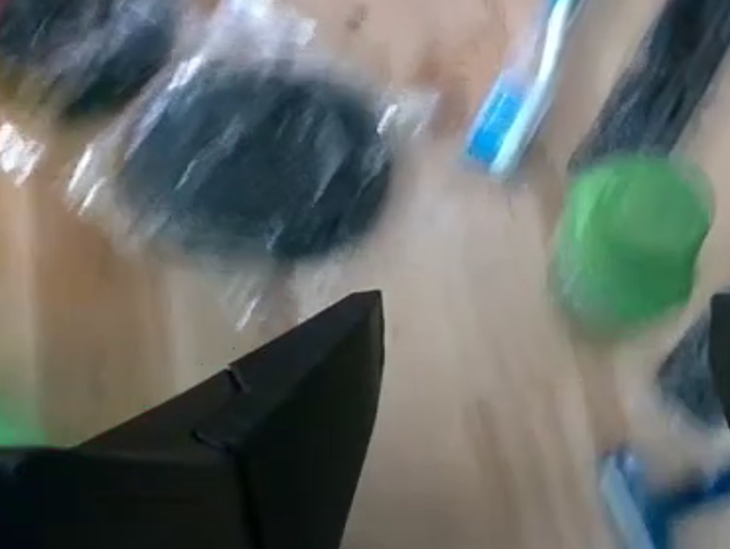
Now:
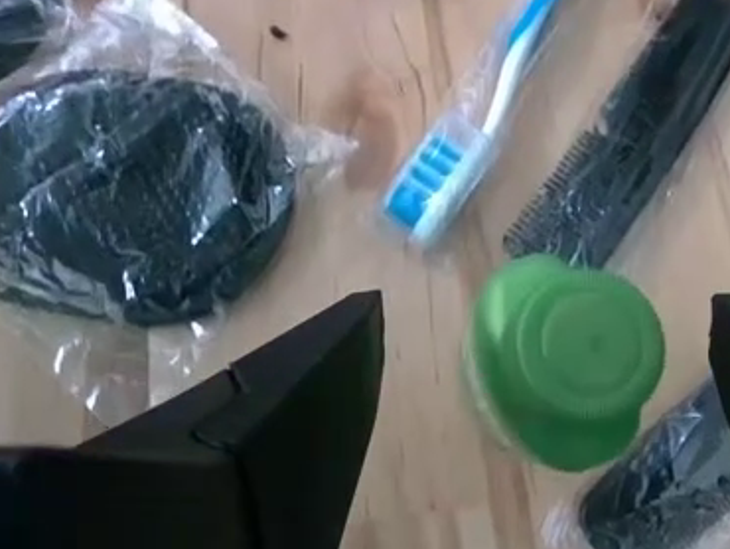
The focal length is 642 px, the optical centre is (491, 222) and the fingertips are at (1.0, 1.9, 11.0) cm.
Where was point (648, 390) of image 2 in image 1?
[698, 242]
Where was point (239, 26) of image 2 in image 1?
[325, 16]
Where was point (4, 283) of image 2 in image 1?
[176, 245]
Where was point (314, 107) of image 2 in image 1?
[397, 75]
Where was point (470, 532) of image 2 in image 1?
[566, 403]
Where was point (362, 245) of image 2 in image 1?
[451, 183]
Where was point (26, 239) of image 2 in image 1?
[186, 211]
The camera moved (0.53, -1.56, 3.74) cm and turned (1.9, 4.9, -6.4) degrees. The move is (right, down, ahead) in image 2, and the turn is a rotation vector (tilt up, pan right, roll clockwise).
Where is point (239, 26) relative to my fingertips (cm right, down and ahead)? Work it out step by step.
Match in image 1: (325, 16)
Lens distortion: small
Without the rotation = (325, 16) rotated by (-1.9, -4.9, 6.4) degrees = (291, 14)
Disparity in x = 291 − 239 = 52 px
Pixels from centre = 291 − 491 = -200 px
Depth = (focal length × move right − pixels from centre × move ahead) ÷ disparity = (642 × 0.53 − (-200) × 3.74) ÷ 52 = (340.26 − (-748)) ÷ 52 = 1088.26 ÷ 52 = 20.9 cm
Right of the camera = (x − centre x) × depth ÷ focal length = (239 − 491) × 20.9 ÷ 642 = -8.2 cm
Down from the camera = (y − centre y) × depth ÷ focal length = (26 − 222) × 20.9 ÷ 642 = -6.4 cm
Offset = (right, down, depth) − fingertips = (-8.2, -6.4, 20.9) − (1.0, 1.9, 11.0) = (-9.2, -8.3, 9.9) cm
Between the fingers? no
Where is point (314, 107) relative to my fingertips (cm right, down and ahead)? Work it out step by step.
Match in image 1: (397, 75)
Lens distortion: small
Without the rotation = (397, 75) rotated by (-1.9, -4.9, 6.4) degrees = (357, 82)
Disparity in x = 357 − 314 = 43 px
Pixels from centre = 357 − 491 = -134 px
Depth = (focal length × move right − pixels from centre × move ahead) ÷ disparity = (642 × 0.53 − (-134) × 3.74) ÷ 43 = (340.26 − (-501.16)) ÷ 43 = 841.42 ÷ 43 = 19.6 cm
Right of the camera = (x − centre x) × depth ÷ focal length = (314 − 491) × 19.6 ÷ 642 = -5.4 cm
Down from the camera = (y − centre y) × depth ÷ focal length = (107 − 222) × 19.6 ÷ 642 = -3.5 cm
Offset = (right, down, depth) − fingertips = (-5.4, -3.5, 19.6) − (1.0, 1.9, 11.0) = (-6.4, -5.4, 8.6) cm
Between the fingers? no
